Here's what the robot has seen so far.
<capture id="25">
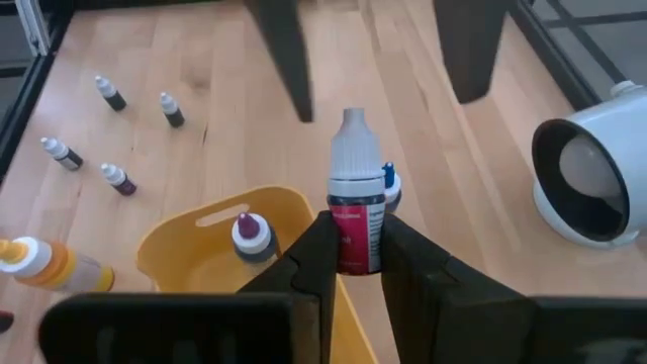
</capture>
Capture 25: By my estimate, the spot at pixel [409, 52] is 49.1 centimeters from the camera.
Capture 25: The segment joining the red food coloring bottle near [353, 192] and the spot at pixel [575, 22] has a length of 251.9 centimeters.
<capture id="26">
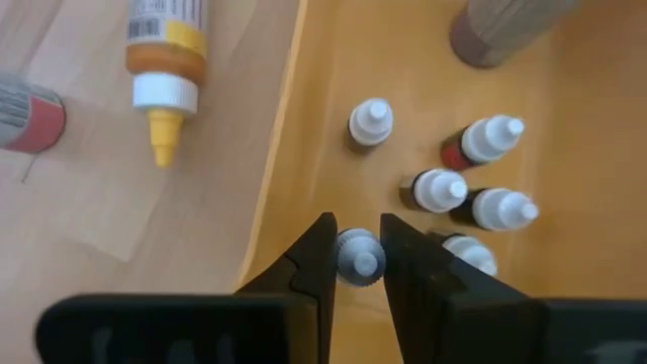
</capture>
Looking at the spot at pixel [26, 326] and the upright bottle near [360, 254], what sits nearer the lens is the upright bottle near [360, 254].
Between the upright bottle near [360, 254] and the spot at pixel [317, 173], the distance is 7.6 centimeters.
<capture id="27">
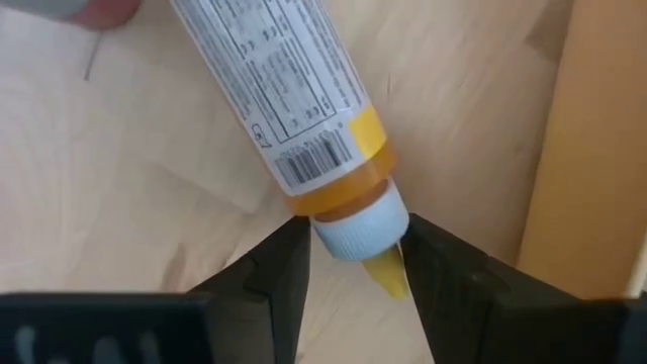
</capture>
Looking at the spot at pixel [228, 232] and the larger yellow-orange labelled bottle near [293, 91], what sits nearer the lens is the larger yellow-orange labelled bottle near [293, 91].
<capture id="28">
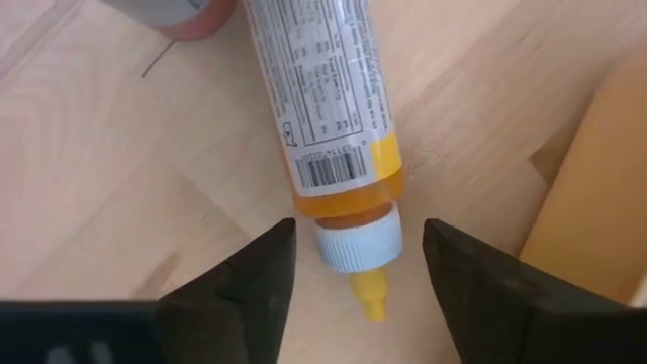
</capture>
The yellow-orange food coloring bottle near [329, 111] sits 8.6 centimeters from the camera.
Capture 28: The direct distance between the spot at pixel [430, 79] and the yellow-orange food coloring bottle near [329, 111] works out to 5.1 centimeters.
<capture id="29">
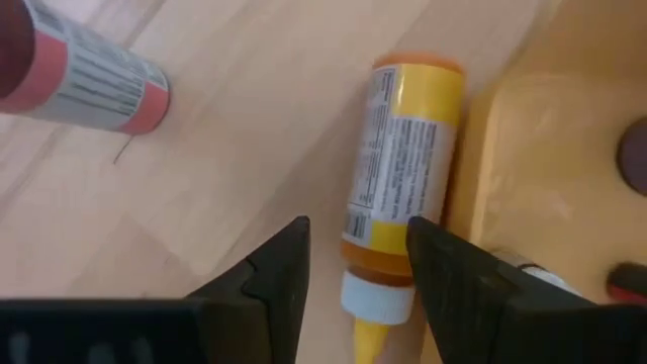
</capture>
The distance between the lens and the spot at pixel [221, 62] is 14.9 centimeters.
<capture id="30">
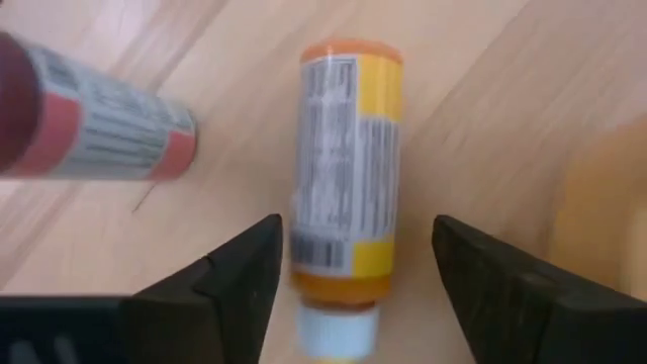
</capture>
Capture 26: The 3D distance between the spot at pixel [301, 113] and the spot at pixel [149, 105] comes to 6.7 centimeters.
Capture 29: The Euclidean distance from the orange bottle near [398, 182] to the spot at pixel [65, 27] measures 11.2 centimeters.
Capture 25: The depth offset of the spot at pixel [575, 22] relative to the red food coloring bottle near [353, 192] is 181.7 centimeters.
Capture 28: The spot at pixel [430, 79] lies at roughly 11.6 centimeters from the camera.
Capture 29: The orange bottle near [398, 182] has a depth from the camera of 11.4 centimeters.
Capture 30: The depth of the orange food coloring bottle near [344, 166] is 9.7 centimeters.
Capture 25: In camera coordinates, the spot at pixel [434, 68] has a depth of 47.2 centimeters.
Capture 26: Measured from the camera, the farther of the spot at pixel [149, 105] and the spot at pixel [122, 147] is the spot at pixel [122, 147].
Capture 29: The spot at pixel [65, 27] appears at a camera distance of 9.5 centimeters.
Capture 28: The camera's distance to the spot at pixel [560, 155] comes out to 12.6 centimeters.
